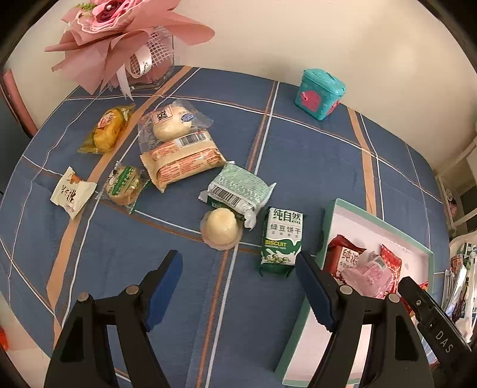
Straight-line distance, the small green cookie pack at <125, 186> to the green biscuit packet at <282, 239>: 194 mm.
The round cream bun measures 50 mm across.
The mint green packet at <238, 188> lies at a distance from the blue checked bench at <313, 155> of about 150 mm.
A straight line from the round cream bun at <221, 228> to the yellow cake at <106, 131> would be 232 mm long.
